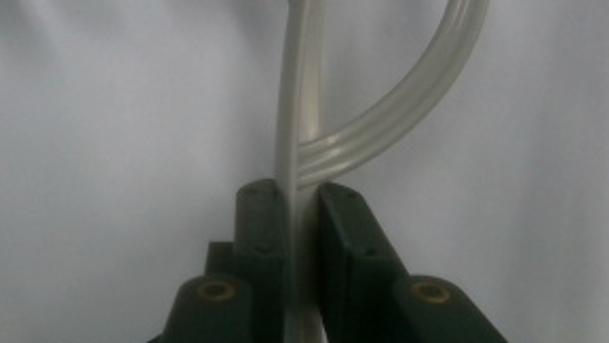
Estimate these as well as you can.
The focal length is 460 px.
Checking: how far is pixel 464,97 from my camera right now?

Approx. 146 millimeters

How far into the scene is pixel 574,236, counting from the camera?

Approx. 148 millimeters

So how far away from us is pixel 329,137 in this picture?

Approx. 98 millimeters

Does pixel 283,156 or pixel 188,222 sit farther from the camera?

Pixel 188,222

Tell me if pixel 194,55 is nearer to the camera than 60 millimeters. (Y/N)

N

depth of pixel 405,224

Approx. 136 millimeters

